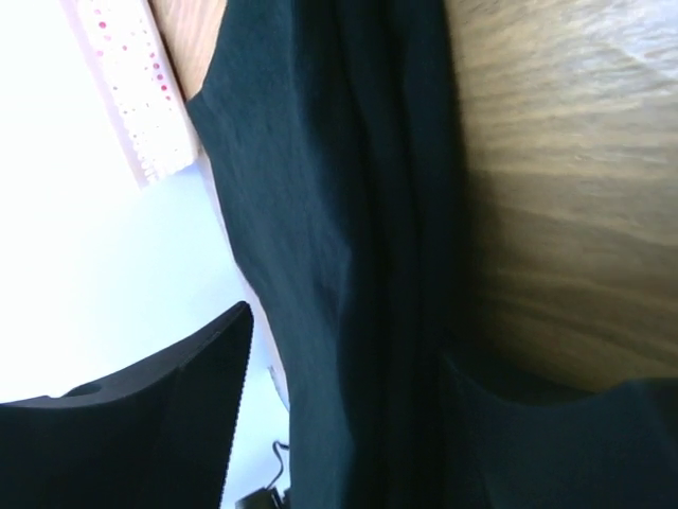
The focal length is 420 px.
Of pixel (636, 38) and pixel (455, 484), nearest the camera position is pixel (636, 38).
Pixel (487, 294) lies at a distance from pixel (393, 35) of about 6.3 centimetres.
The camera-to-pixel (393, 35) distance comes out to 9.0 centimetres.
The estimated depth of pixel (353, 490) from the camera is 11.5 centimetres.
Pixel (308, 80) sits 9.2 centimetres from the camera.
